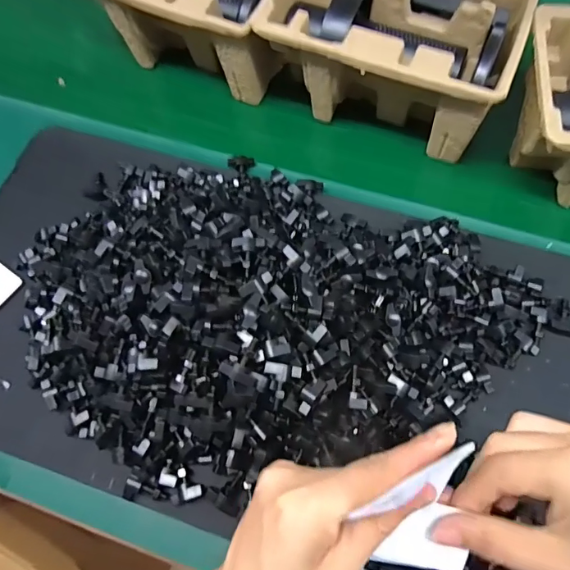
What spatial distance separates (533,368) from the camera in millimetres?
368

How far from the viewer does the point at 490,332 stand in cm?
36.4

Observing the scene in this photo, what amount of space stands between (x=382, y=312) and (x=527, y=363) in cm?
13.1

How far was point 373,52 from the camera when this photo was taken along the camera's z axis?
0.37 meters

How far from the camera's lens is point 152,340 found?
1.124 ft

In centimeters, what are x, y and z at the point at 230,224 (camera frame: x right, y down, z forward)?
(-4.3, -4.9, 36.9)

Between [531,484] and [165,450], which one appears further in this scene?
[165,450]

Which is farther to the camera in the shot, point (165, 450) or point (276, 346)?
point (165, 450)

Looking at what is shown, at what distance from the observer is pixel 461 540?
21.7 centimetres

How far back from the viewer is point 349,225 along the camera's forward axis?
0.42 metres

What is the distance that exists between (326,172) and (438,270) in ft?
0.68

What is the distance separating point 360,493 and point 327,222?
26.5 centimetres

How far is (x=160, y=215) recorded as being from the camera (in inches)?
15.15

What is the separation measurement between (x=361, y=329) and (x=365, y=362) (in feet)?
0.09

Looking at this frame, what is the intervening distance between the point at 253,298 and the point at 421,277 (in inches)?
5.72

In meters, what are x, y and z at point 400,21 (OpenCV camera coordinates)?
(0.112, -0.252, 0.425)

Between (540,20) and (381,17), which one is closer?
(540,20)

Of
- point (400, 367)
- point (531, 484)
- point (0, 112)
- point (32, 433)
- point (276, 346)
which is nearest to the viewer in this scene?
point (531, 484)

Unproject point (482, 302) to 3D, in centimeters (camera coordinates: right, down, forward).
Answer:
(16.5, 1.4, 36.9)

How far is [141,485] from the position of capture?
0.35 m

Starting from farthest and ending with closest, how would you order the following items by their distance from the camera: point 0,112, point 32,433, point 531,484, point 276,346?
point 0,112, point 32,433, point 276,346, point 531,484

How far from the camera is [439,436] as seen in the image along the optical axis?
0.21 meters

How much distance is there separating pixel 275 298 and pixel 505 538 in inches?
7.92
